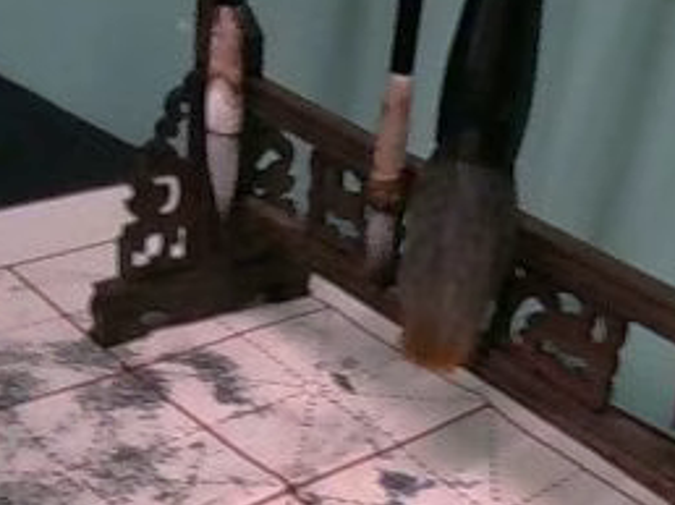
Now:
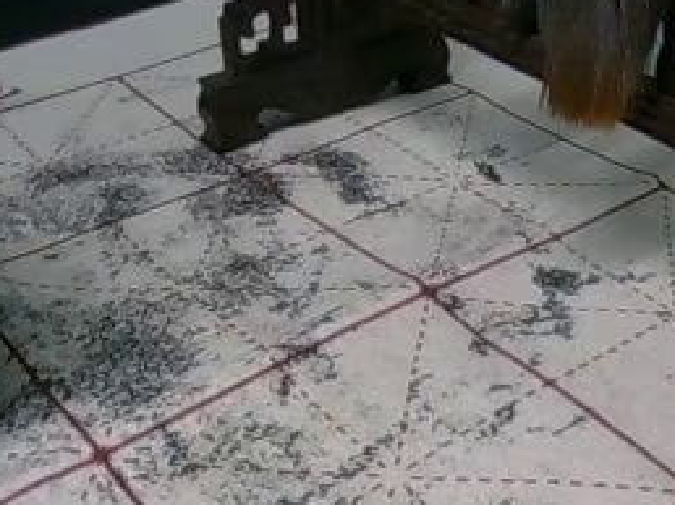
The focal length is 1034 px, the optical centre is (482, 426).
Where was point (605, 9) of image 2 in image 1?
[451, 292]
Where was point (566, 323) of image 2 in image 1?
out of view
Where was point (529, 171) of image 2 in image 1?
[378, 383]
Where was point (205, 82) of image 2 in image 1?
[99, 286]
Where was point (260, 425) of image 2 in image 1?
out of view
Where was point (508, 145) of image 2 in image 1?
[360, 358]
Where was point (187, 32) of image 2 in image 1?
[73, 228]
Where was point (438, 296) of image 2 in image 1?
[299, 494]
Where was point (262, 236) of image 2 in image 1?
[145, 429]
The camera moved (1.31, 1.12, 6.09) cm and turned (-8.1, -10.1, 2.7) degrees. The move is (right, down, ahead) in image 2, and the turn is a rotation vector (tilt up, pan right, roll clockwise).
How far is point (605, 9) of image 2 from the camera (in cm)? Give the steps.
Same point in image 1: (451, 292)
Lens distortion: small
Corrected for the turn = (451, 292) rotated by (8.1, 10.1, -2.7) degrees = (626, 134)
Shift in y = 134 − 9 = 125 px
Pixels from centre = 134 − 426 = -292 px
Depth = (focal length × move down − pixels from centre × move ahead) / shift = (1034 × 1.12 − (-292) × 6.09) / 125 = (1158.08 − (-1778.28)) / 125 = 2936.36 / 125 = 23.5 cm
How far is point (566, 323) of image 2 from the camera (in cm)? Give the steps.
Same point in image 1: out of view, so can't triangulate
Estimated depth ≈ 29.2 cm
